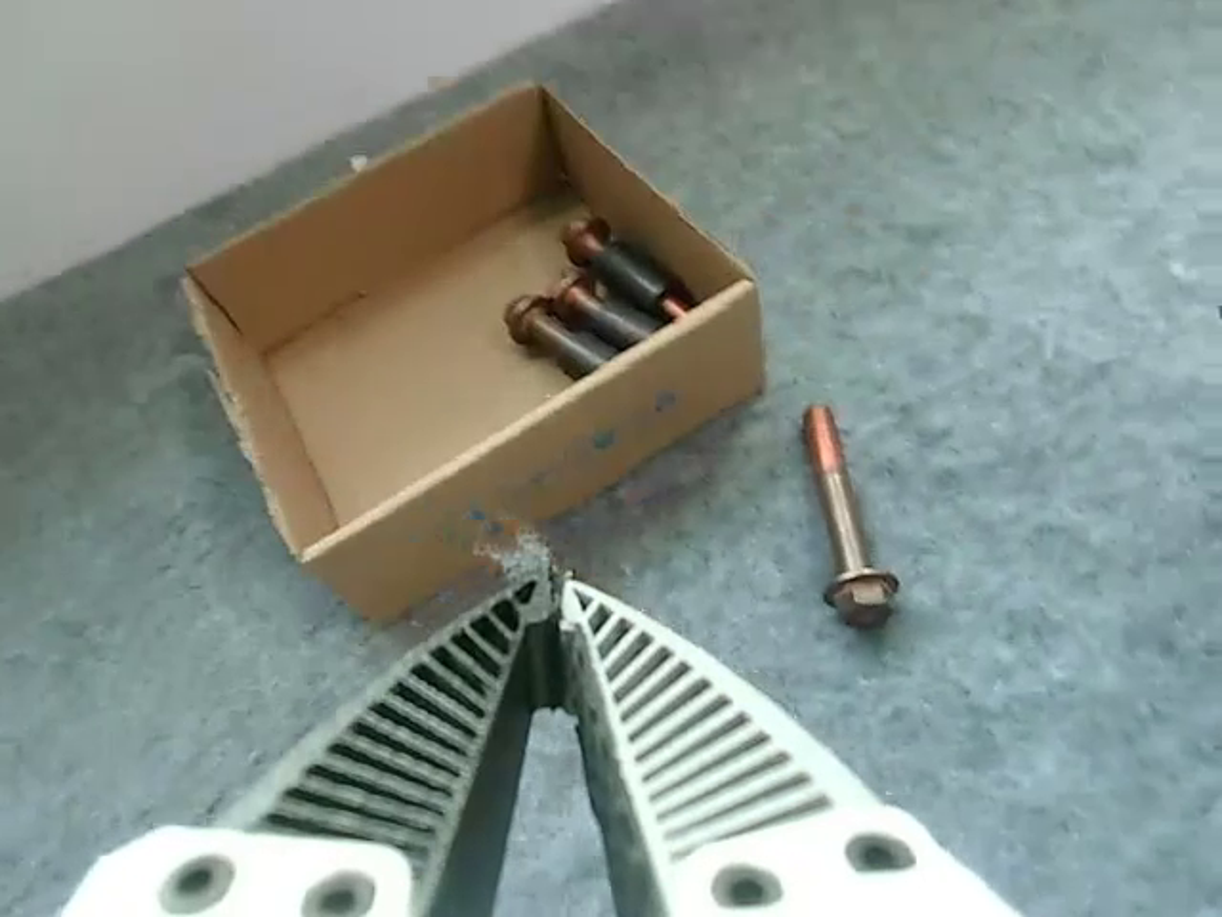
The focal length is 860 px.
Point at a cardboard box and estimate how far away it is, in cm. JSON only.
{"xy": [405, 434], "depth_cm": 31.8}
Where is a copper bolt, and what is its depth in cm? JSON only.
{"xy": [860, 591], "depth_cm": 23.4}
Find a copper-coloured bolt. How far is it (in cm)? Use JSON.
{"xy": [579, 354], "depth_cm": 30.3}
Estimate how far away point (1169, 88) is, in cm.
32.6
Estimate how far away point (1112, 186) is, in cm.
30.7
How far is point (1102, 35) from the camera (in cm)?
35.2
